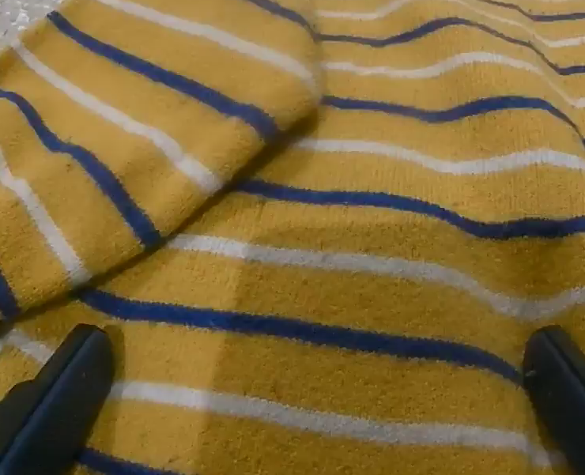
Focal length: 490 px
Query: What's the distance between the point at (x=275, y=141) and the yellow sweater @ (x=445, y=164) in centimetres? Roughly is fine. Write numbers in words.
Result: five centimetres
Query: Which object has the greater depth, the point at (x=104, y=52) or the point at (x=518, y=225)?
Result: the point at (x=104, y=52)
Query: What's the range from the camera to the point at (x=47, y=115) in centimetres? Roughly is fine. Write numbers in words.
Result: fourteen centimetres
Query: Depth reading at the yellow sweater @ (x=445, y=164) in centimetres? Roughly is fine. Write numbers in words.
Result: thirteen centimetres
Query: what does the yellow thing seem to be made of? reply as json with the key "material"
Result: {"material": "soft knit fabric"}
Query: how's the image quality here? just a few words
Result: a bit soft and grainy
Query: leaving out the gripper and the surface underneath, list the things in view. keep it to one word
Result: garment
